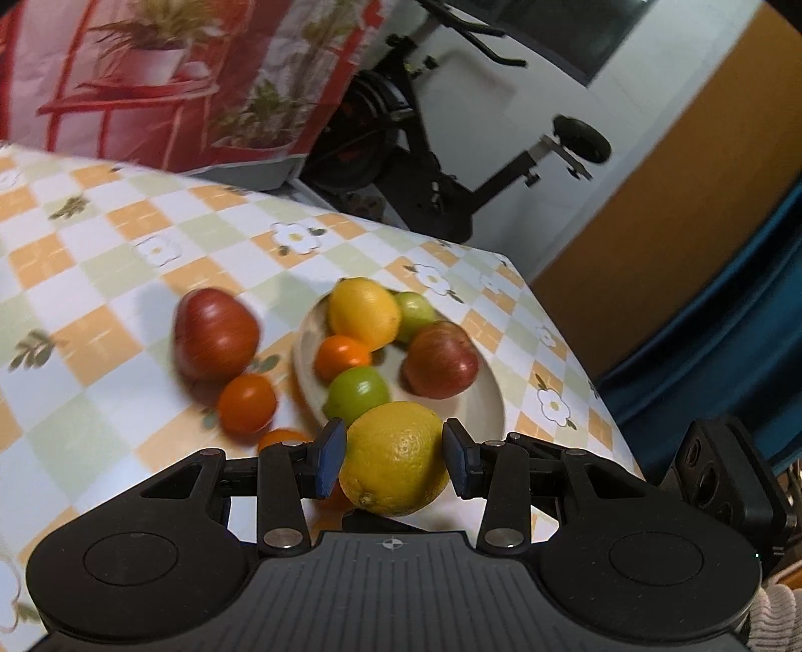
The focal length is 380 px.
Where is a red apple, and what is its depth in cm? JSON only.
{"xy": [441, 365], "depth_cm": 29.5}
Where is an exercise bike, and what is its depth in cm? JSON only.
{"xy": [357, 150], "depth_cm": 122.6}
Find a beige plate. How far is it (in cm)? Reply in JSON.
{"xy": [477, 408], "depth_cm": 34.5}
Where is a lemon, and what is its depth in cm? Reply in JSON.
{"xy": [394, 472], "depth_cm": 13.8}
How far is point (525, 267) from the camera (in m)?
1.452
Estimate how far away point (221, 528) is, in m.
0.059
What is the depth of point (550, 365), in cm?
48.4
